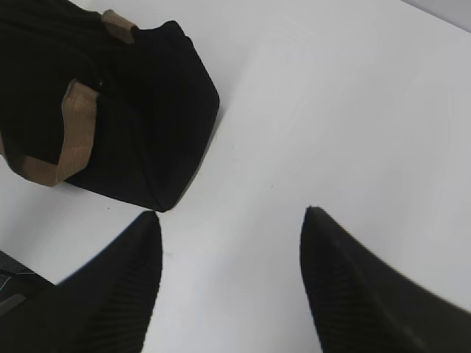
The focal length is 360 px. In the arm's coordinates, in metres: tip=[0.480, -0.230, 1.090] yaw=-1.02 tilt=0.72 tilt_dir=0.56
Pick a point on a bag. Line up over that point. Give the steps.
Bag: pixel (132, 110)
Going straight down, the gripper lands at: (232, 263)
Error right in the picture ≈ -0.075 m
Error up in the picture ≈ 0.109 m
Picture right, in the arm's axes = (cos(yaw), sin(yaw)) = (cos(-1.02), sin(-1.02)) = (0.523, -0.852)
Picture up, in the arm's axes = (-sin(yaw), cos(yaw)) = (0.852, 0.523)
Move = error right × picture right + error up × picture up = -0.075 × (0.523, -0.852) + 0.109 × (0.852, 0.523) = (0.054, 0.121) m
Target = tip + move = (0.480, -0.230) + (0.054, 0.121) = (0.534, -0.109) m
Distance to move = √(0.054² + 0.121²) = 0.133 m
Lined up before the move (within 0.02 m)? 0.133 ≥ 0.02, so no
